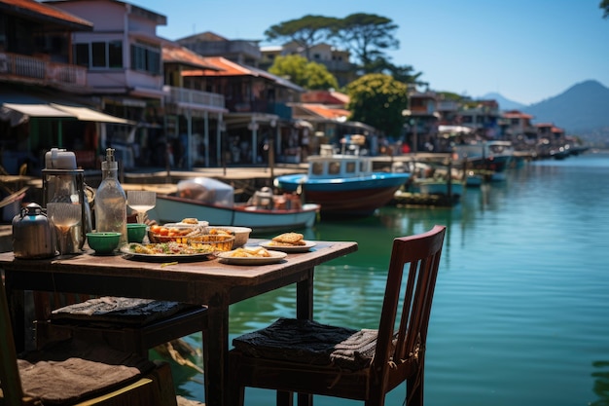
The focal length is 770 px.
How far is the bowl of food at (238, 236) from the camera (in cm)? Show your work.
Endpoints: (208, 227), (251, 230)
Real size ≈ 22.2 cm
Apparent size = √((251 − 208)² + (230 − 227)²) = 43 px
Depth = focal length × real size / apparent size = 770 × 22.2 / 43 = 397.5 cm
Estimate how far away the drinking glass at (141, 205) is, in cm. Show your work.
Endpoints: (141, 190), (141, 223)
Real size ≈ 17.7 cm
Apparent size = 223 − 190 = 33 px
Depth = focal length × real size / apparent size = 770 × 17.7 / 33 = 413.0 cm
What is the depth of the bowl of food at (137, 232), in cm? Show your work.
Endpoints: (127, 233), (146, 233)
Real size ≈ 9.9 cm
Apparent size = 146 − 127 = 19 px
Depth = focal length × real size / apparent size = 770 × 9.9 / 19 = 401.2 cm
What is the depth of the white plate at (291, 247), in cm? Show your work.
Endpoints: (259, 246), (316, 244)
Real size ≈ 27.1 cm
Apparent size = √((316 − 259)² + (246 − 244)²) = 57 px
Depth = focal length × real size / apparent size = 770 × 27.1 / 57 = 366.1 cm
